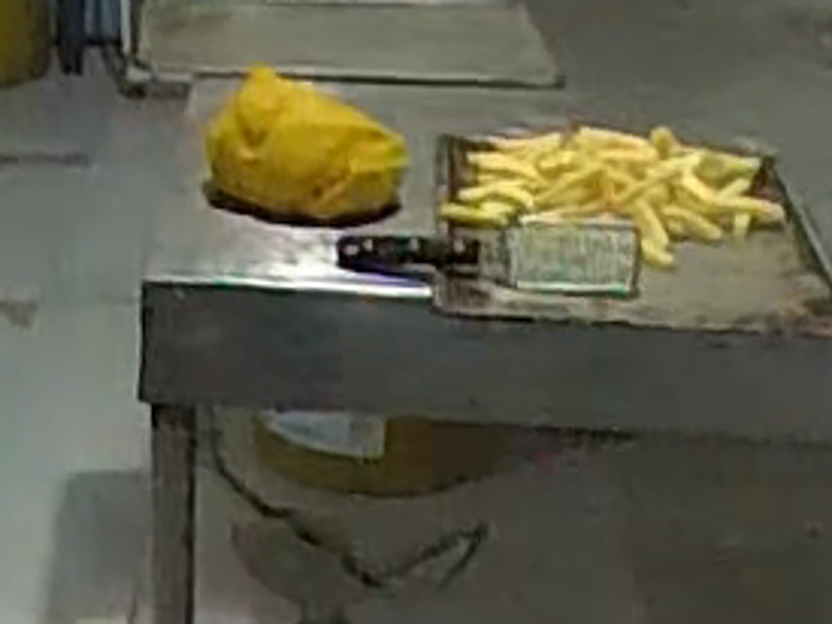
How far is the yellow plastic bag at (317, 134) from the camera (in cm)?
153.5
